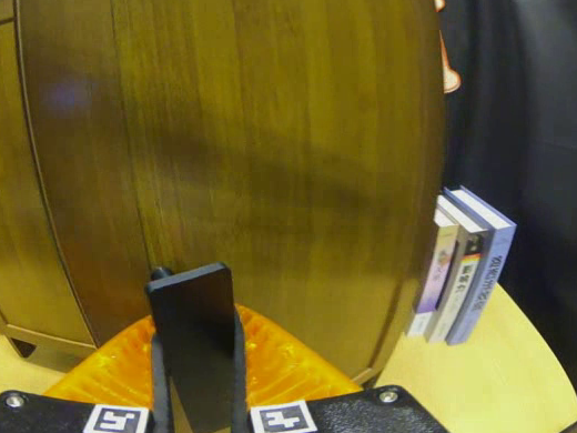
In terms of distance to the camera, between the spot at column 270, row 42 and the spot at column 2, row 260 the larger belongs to the spot at column 2, row 260.
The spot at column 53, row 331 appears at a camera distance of 384 millimetres.
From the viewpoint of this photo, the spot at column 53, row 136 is 106 millimetres away.
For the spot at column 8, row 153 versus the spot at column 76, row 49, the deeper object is the spot at column 8, row 153.
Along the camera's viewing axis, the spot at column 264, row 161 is 166 millimetres out.
